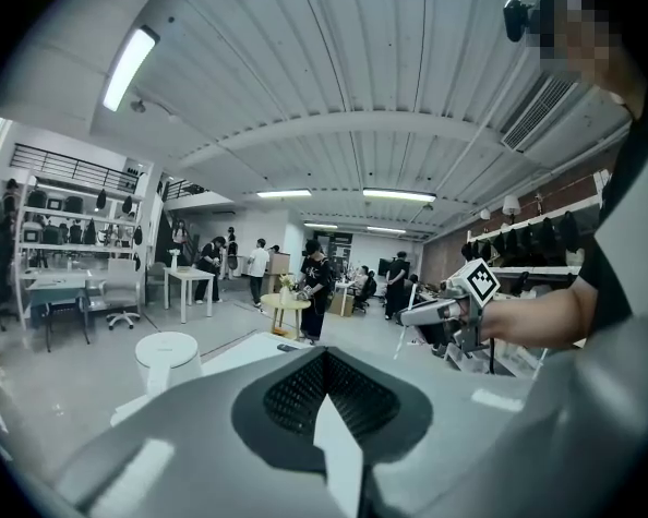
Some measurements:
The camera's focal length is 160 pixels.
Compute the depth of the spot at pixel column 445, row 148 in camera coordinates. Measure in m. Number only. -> 1.60
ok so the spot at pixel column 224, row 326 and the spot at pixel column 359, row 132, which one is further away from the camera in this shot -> spot at pixel column 224, row 326
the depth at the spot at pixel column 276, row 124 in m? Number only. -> 1.70
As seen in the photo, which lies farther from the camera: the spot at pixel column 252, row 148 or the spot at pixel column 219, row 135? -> spot at pixel column 252, row 148
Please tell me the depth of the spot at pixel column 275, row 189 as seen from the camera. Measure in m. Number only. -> 3.90
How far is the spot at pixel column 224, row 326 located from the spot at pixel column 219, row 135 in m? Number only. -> 2.95
